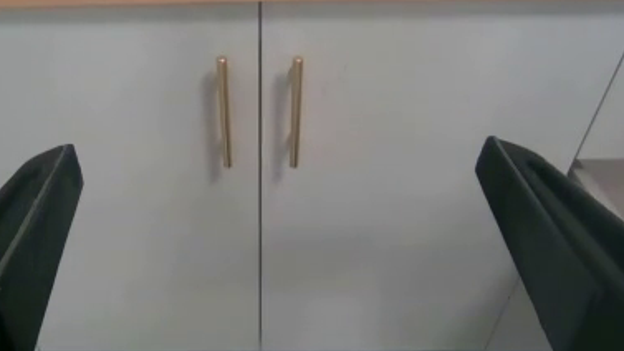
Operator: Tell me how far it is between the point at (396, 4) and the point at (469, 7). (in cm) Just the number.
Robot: 7.9
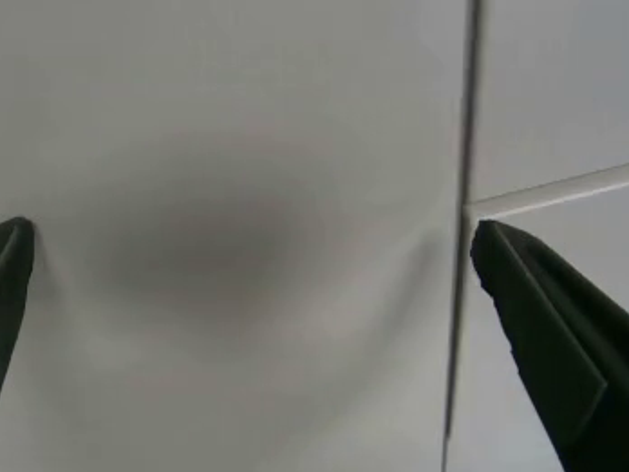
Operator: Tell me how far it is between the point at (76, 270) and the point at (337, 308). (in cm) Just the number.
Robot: 7.4
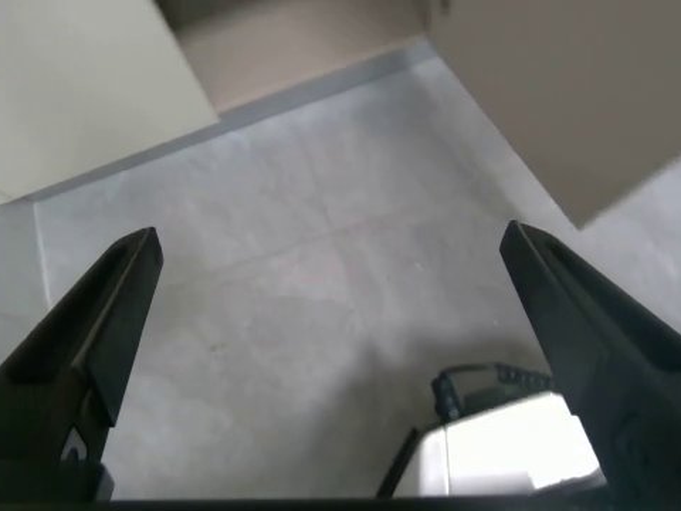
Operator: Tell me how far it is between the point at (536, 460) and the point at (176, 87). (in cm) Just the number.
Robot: 71.6
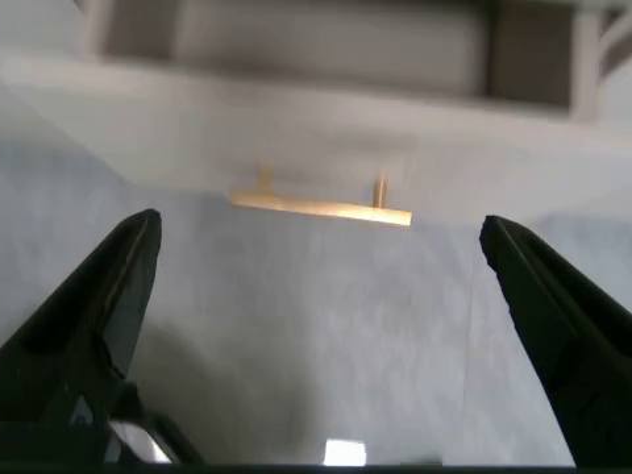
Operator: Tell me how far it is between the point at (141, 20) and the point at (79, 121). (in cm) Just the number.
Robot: 11.1
